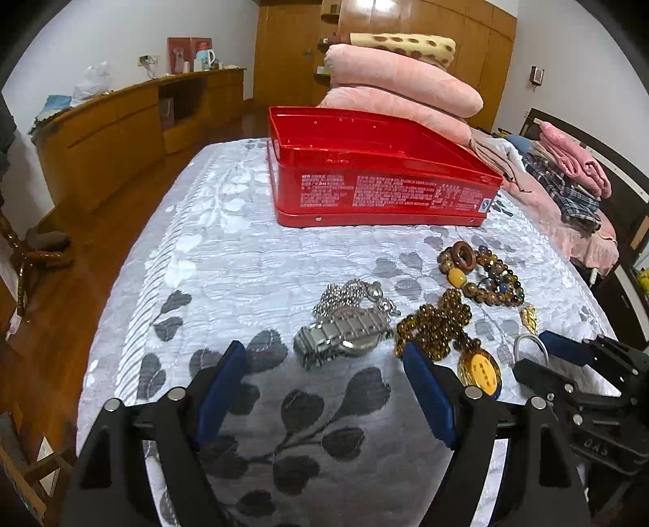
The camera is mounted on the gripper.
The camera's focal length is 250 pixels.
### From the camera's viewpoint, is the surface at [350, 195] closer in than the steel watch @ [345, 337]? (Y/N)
N

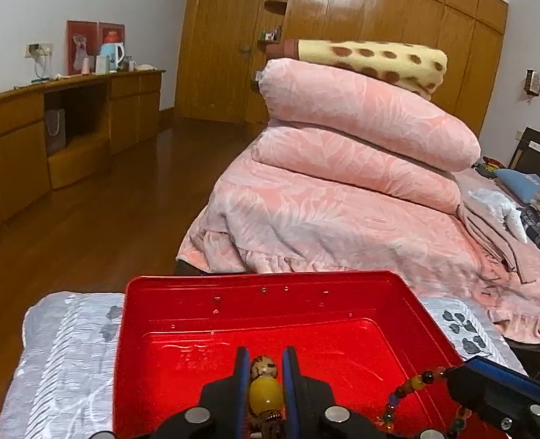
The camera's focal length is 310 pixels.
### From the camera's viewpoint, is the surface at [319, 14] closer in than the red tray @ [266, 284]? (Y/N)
N

